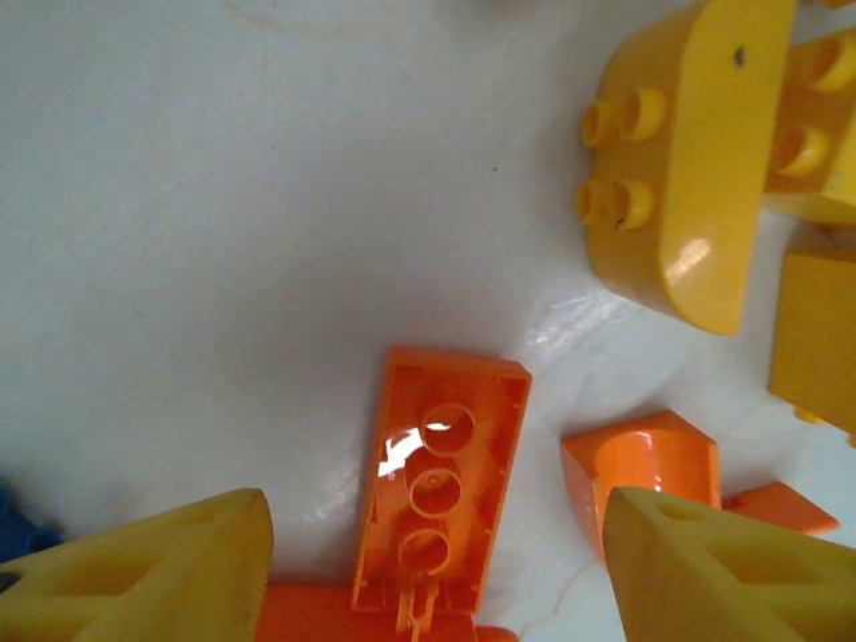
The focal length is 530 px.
If the photo is flipped horizontally, on which side of the upside-down orange brick located at 439,495 would the yellow curved brick located at 676,161 appear: left or right? left
If the aim is to nudge the yellow curved brick located at 676,161 so it ends up nearer the upside-down orange brick located at 439,495, should the gripper contact the yellow curved brick located at 676,161 on its left or right side from the camera's perspective? right
If your eyes travel down the frame, which of the yellow curved brick located at 676,161 or the upside-down orange brick located at 439,495 is the final one they meet? the upside-down orange brick
